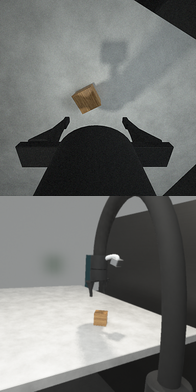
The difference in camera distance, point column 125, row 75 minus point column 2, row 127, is -0.042 m.
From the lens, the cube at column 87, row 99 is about 0.190 m away.
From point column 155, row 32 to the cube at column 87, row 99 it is 0.216 m.
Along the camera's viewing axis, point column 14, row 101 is 0.241 m out.
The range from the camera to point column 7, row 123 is 0.261 m.
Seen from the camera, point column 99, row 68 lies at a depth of 0.218 m.
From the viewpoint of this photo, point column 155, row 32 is 0.196 m away.
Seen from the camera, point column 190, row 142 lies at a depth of 0.287 m.
